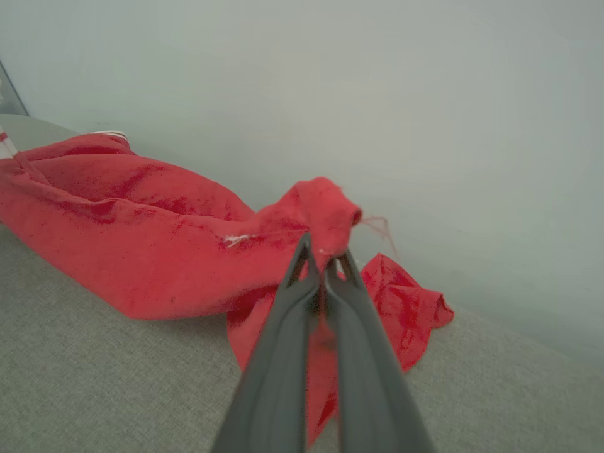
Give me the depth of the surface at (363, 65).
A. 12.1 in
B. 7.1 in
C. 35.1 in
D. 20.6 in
A. 12.1 in
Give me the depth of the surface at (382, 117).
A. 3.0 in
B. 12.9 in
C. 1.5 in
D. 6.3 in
B. 12.9 in
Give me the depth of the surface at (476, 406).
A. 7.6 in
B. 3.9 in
A. 7.6 in
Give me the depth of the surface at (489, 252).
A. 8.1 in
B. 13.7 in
B. 13.7 in
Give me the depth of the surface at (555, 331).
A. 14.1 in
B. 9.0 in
A. 14.1 in
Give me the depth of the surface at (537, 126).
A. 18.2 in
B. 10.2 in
B. 10.2 in
